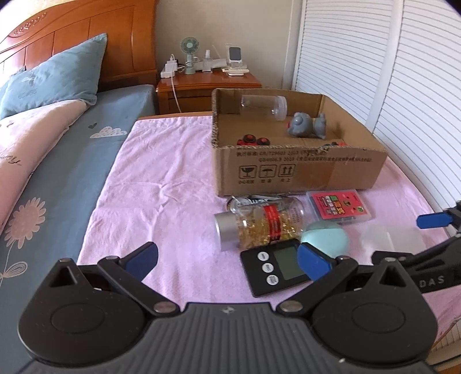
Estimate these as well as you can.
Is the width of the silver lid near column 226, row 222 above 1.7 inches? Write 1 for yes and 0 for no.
0
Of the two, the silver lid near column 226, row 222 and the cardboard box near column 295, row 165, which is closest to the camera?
The silver lid.
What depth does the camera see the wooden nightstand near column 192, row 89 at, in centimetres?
Roughly 85.1 centimetres.
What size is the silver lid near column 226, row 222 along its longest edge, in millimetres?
Roughly 38 millimetres.
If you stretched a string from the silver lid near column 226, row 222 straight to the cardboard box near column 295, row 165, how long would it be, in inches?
Roughly 4.5 inches.
